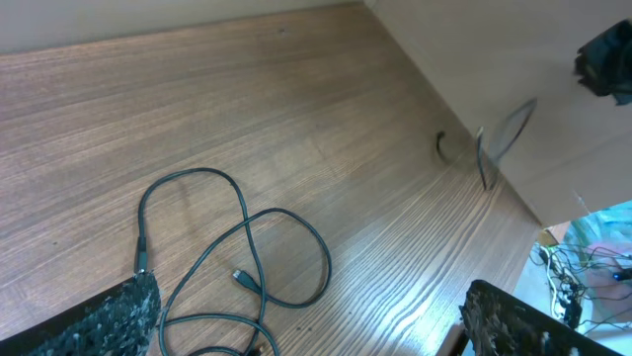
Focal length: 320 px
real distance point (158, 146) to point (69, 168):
0.108 metres.
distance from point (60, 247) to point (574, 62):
0.945 metres.
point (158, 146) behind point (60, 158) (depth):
0.064 metres.
